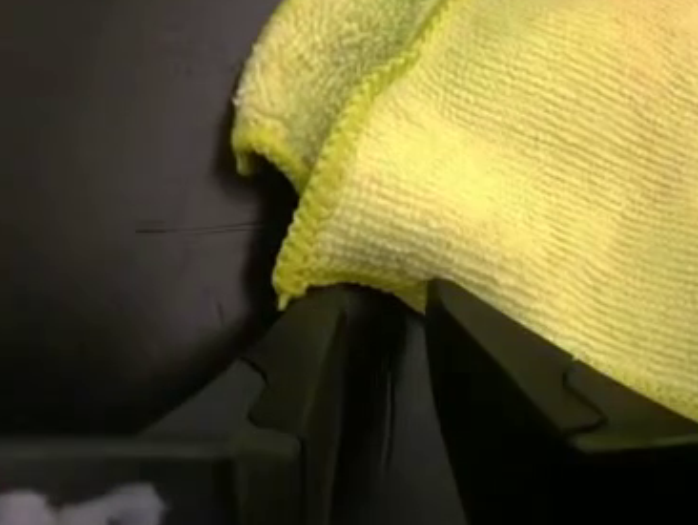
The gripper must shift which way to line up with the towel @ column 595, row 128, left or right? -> right
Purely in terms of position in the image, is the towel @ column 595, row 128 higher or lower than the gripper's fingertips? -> higher
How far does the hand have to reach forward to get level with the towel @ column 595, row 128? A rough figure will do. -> 3 centimetres
